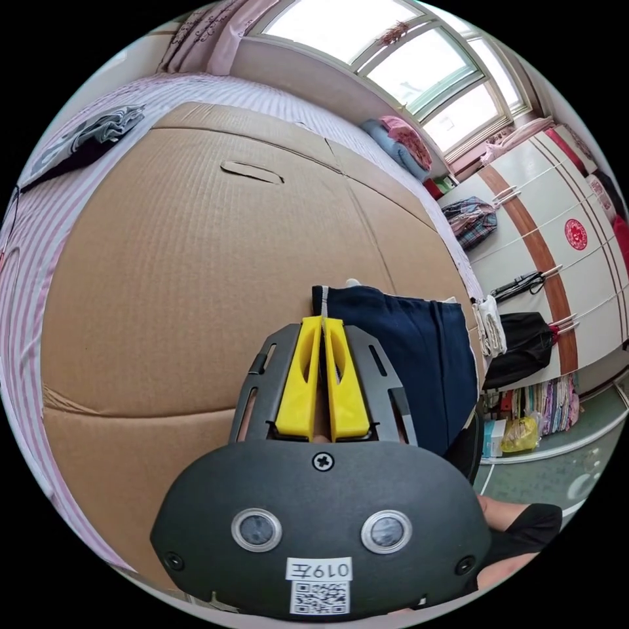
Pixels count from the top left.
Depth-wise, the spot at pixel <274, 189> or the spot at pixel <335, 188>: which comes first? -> the spot at pixel <274, 189>
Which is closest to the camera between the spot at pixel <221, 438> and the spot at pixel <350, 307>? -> the spot at pixel <221, 438>
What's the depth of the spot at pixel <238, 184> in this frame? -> 32.6 cm
